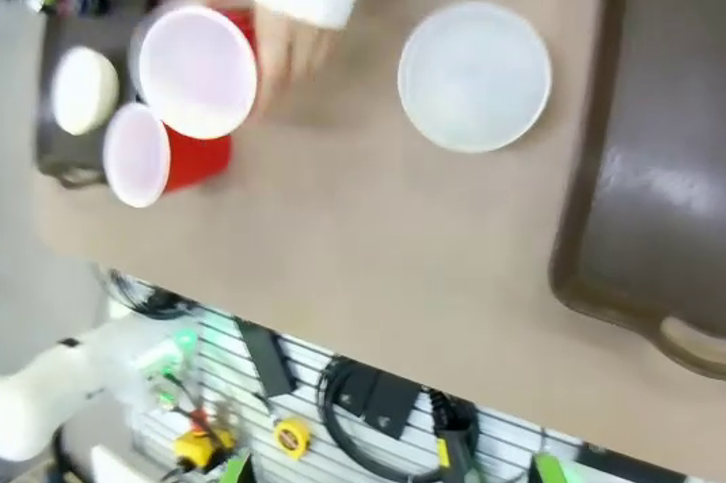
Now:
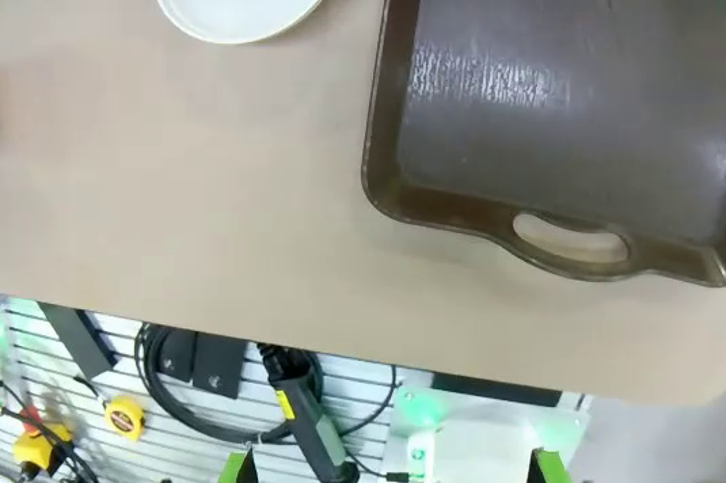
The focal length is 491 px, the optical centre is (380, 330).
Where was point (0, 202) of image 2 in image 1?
[231, 233]
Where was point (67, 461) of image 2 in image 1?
[222, 465]
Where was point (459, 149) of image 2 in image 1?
[625, 258]
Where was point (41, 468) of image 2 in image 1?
[196, 466]
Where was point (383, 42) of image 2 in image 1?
[575, 167]
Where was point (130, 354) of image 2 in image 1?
[313, 384]
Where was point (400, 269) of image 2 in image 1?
[567, 349]
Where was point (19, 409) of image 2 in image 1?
[191, 409]
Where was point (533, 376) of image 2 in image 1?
[660, 456]
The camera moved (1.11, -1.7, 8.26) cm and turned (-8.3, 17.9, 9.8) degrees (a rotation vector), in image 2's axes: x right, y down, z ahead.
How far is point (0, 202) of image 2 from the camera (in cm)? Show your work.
Same point in image 1: (231, 233)
Lens distortion: too large to triangulate
Depth ≈ 34.4 cm
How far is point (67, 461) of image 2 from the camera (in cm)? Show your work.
Same point in image 1: (222, 465)
Lens distortion: too large to triangulate
Depth ≈ 66.4 cm
